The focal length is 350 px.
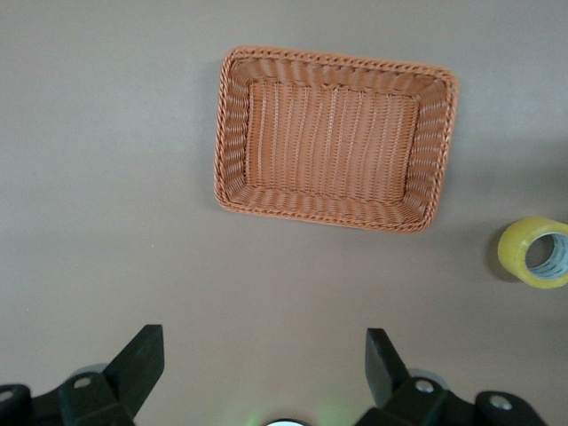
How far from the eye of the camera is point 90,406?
0.315 ft

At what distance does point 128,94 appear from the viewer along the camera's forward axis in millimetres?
569

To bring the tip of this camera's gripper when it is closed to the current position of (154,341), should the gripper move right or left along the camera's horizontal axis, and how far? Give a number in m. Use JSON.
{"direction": "left", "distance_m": 0.045}

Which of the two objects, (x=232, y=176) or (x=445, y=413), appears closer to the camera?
(x=445, y=413)

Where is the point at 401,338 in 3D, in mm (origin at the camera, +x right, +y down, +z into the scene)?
(213, 226, 636)

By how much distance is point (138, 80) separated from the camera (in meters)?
0.56

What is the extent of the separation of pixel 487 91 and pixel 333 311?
44.6cm

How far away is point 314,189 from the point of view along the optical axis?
0.59 meters

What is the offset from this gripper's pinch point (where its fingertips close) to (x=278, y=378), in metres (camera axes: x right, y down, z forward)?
(-0.006, 0.254, 0.505)

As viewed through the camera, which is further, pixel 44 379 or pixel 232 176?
pixel 44 379

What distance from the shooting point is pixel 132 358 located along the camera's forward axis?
124 mm

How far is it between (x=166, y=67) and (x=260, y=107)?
16.6cm

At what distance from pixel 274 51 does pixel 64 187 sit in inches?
17.33

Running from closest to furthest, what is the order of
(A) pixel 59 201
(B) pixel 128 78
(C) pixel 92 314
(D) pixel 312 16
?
(D) pixel 312 16
(B) pixel 128 78
(A) pixel 59 201
(C) pixel 92 314

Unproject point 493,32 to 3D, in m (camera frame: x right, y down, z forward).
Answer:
(0.313, -0.280, 0.518)

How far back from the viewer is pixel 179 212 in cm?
60.9

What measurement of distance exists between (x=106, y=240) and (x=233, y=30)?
1.404 ft

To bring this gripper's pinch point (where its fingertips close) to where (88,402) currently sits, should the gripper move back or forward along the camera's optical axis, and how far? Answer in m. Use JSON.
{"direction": "back", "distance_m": 0.066}

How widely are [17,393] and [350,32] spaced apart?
0.57 m

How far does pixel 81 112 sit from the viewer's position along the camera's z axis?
58.0cm

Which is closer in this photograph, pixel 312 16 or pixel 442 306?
pixel 312 16

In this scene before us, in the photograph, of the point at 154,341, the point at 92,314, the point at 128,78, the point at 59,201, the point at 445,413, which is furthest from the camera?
the point at 92,314

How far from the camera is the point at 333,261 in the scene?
613 millimetres

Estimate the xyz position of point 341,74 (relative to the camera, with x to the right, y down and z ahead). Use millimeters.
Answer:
(81, -212, 513)

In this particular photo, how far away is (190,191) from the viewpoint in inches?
23.61

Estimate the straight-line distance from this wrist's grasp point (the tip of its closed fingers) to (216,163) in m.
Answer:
0.41

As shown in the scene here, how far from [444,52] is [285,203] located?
13.39 inches
